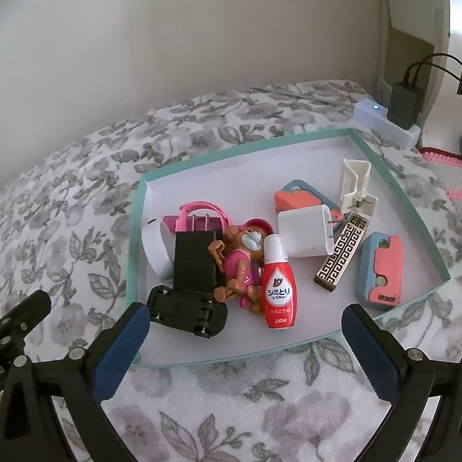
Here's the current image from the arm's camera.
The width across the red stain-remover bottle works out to 0.025 m.
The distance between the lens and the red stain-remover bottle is 0.171 m.
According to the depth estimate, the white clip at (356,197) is 0.191 m from the camera.
